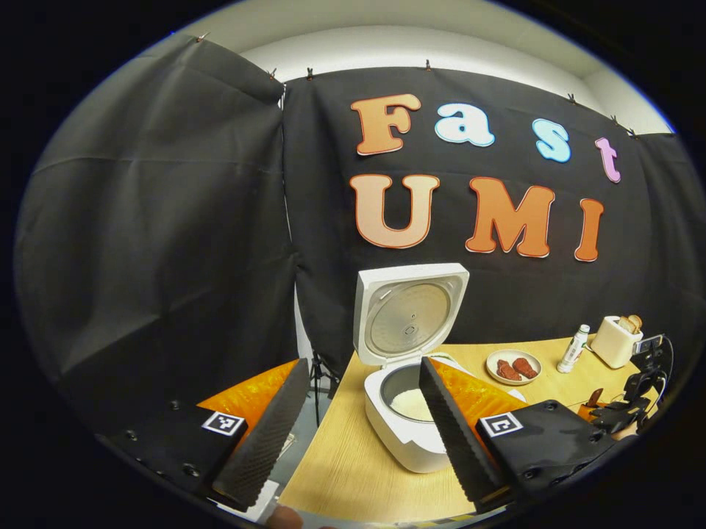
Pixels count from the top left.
What's the camera depth reading for pixel (446, 353) in inches? Digits only.
Answer:
28.9
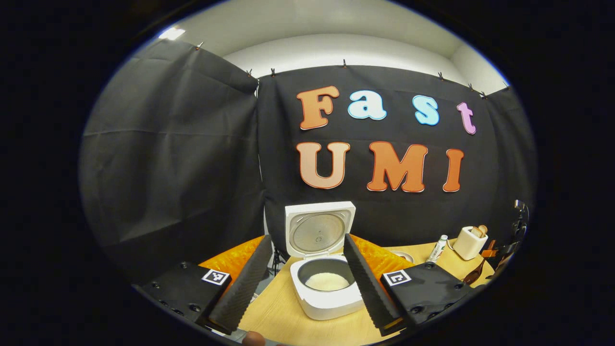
What's the camera depth reading for pixel (341, 80) in inches? Digits only.
Answer:
31.6
